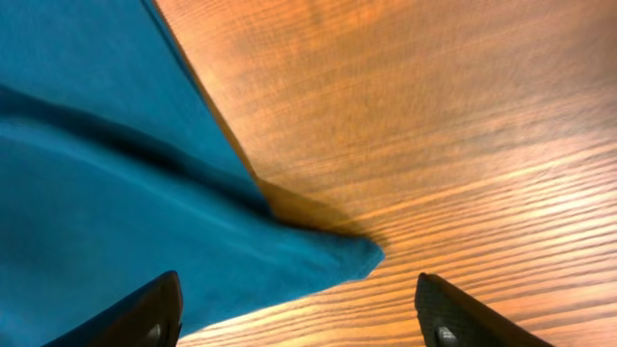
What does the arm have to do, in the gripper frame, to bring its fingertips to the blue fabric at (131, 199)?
left 0.139 m, then down 0.051 m, then forward 0.143 m

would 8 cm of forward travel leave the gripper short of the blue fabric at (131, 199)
yes

